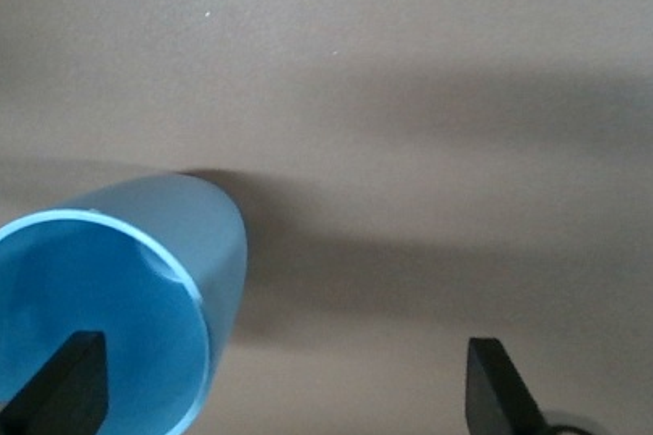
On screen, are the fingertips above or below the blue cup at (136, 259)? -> below
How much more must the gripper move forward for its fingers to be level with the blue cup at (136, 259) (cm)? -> 11.5
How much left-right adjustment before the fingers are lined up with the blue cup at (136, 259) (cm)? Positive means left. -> 7.5
